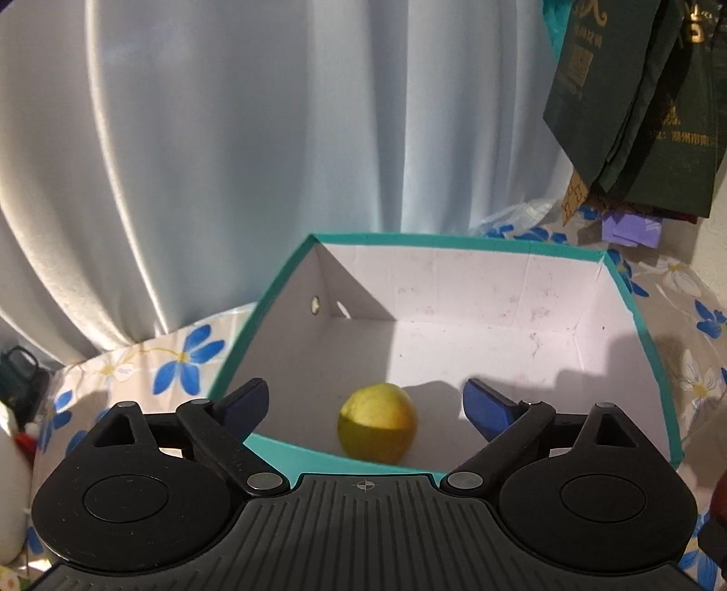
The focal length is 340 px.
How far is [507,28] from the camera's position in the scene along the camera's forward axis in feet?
0.995

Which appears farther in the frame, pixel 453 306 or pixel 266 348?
pixel 453 306

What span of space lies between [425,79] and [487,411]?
1.231 ft

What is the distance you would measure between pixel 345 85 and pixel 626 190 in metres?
0.333

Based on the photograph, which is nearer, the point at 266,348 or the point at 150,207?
the point at 266,348

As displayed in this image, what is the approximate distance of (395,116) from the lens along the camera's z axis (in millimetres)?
364

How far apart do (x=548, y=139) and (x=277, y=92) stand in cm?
41.1

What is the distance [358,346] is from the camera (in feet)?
1.142

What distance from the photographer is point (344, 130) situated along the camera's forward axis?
1.156 ft

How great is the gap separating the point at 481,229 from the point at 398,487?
48.6 centimetres

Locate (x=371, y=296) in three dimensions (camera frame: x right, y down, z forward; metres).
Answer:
(0.008, -0.004, 0.354)

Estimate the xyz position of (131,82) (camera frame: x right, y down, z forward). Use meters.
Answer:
(-0.209, -0.196, 0.204)

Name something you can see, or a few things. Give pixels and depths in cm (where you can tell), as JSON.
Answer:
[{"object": "teal box", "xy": [654, 364]}, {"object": "yellow-green fruit", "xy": [377, 423], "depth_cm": 22.2}, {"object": "pale curtain", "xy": [227, 137], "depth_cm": 29.9}]

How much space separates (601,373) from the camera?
249 millimetres

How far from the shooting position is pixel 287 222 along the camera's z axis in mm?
397

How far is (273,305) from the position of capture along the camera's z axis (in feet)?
0.860

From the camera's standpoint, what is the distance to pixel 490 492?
60mm

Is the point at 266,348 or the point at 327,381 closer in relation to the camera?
the point at 266,348
